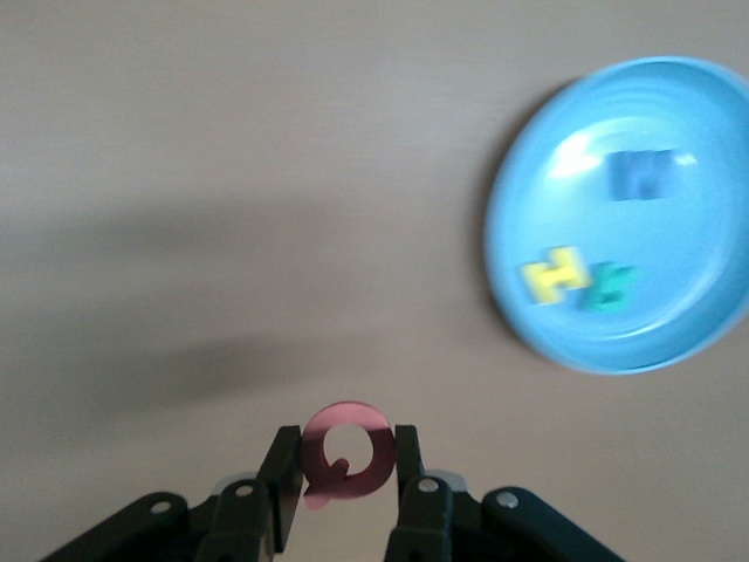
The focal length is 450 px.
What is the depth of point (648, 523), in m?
0.366
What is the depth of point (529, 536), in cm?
9.5
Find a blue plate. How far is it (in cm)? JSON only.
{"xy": [617, 233], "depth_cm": 30.2}
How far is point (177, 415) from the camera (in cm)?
29.7
